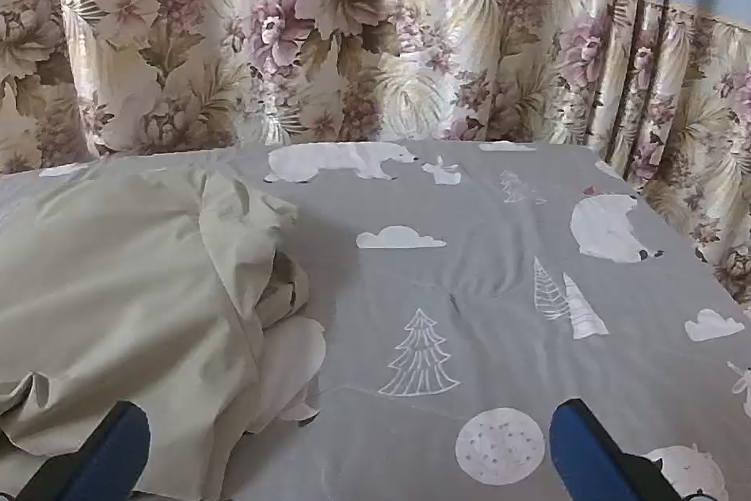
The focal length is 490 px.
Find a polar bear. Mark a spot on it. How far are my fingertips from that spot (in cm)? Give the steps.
Where the fingertips would meet: pixel (349, 404), depth ~ 12.9 cm
Polar bear: pixel (295, 163), depth ~ 56.4 cm
Forward = object depth - fingertip depth = 56.4 - 12.9 = 43.5 cm
Right of the fingertips ~ -6.1 cm
Down from the fingertips ~ -16.1 cm
Total distance = sqrt(forward**2 + right**2 + down**2) = sqrt(43.5**2 + (-6.1)**2 + (-16.1)**2) = 46.8 cm
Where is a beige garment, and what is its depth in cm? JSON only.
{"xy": [123, 285], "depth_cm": 28.5}
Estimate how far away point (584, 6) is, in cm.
55.1
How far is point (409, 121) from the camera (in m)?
0.717
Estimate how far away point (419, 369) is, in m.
0.327
